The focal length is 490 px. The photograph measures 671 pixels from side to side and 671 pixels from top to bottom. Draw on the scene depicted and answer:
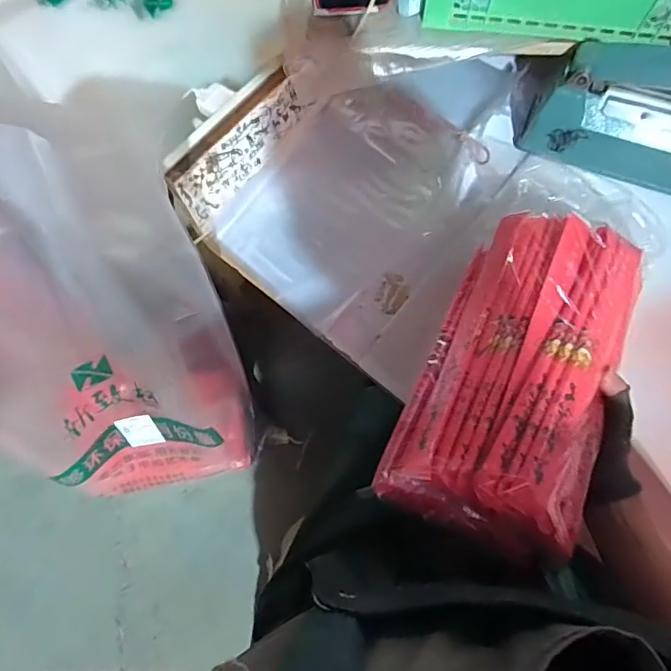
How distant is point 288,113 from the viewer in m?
0.572

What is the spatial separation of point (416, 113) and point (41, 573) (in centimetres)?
107.9

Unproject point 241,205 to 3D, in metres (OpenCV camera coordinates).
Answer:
(-0.113, -0.156, 0.584)

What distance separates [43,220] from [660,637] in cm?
65.9

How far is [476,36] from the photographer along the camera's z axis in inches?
20.40

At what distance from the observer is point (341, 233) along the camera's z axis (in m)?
0.576

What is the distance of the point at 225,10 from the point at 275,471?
2.719 feet

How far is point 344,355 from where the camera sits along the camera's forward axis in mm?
536

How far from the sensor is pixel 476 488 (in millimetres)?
353

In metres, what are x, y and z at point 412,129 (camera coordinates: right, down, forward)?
(0.095, -0.254, 0.603)

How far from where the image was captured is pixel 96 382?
62.6 cm

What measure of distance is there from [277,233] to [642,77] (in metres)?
0.456

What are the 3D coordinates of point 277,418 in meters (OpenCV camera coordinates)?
(-0.123, 0.176, 1.029)

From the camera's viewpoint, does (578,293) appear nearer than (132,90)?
Yes

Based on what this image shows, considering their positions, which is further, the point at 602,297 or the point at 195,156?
the point at 195,156

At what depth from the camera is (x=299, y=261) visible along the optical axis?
0.576 m

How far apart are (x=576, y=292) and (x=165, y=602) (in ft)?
2.916

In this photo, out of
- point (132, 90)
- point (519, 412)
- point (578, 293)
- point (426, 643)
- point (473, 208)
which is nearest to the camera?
point (426, 643)

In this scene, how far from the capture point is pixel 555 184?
0.499 meters

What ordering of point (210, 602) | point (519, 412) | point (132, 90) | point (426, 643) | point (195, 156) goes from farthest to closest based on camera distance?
point (210, 602), point (132, 90), point (195, 156), point (519, 412), point (426, 643)

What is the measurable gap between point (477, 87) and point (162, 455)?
70.7 cm

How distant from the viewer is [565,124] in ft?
1.783

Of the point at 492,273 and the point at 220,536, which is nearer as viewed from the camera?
the point at 492,273
